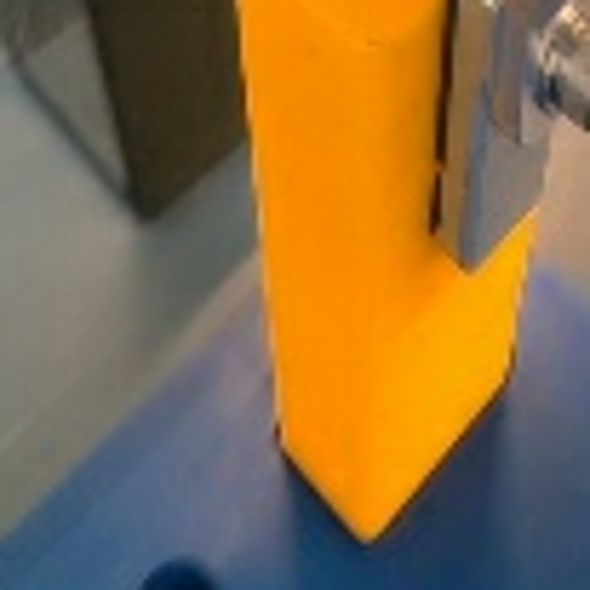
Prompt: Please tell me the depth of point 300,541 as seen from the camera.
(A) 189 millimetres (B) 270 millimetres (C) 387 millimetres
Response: A

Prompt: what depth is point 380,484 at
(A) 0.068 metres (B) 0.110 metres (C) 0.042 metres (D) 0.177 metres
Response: D

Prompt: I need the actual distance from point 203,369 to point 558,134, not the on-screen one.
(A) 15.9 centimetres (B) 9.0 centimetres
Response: A

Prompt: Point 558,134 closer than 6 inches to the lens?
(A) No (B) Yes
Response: A

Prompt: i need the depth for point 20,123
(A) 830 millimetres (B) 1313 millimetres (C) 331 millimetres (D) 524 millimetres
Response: C

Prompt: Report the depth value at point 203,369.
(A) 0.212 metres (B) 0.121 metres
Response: A

